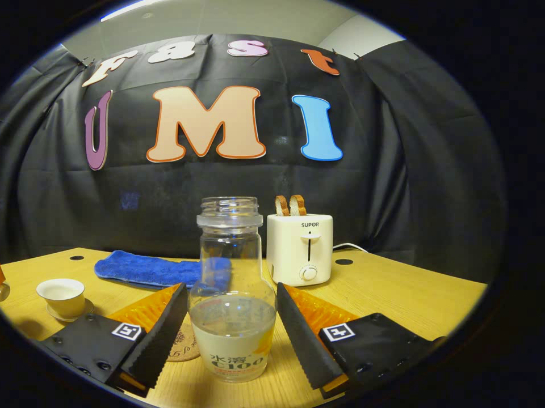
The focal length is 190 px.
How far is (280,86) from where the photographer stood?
25.10 inches

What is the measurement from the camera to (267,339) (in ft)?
0.35

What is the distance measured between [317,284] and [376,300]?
0.17m

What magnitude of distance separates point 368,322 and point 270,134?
2.211 ft

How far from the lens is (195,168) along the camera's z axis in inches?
22.72

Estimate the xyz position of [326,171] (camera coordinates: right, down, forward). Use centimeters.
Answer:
(21.3, -14.3, 67.8)

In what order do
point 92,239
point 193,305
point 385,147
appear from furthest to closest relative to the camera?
point 385,147
point 92,239
point 193,305

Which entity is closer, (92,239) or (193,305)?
(193,305)

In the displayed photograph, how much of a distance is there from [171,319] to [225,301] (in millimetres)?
42

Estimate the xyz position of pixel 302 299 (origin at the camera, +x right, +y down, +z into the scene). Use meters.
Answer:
(0.027, 0.083, 0.121)

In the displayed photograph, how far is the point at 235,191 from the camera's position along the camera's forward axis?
2.010ft

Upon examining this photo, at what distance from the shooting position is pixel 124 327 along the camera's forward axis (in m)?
0.05

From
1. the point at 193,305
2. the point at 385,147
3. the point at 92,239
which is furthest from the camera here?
the point at 385,147

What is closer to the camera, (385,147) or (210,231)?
(210,231)

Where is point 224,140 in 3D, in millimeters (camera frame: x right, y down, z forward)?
(-163, -259, 594)

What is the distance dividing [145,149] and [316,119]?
0.69 meters

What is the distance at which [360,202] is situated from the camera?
711 millimetres

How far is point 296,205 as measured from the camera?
1.753ft

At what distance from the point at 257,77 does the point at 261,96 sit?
0.14 metres

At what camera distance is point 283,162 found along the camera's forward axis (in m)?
0.65

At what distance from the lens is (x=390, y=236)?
29.22 inches

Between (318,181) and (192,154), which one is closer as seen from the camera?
(192,154)

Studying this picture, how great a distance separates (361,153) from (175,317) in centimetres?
84.7
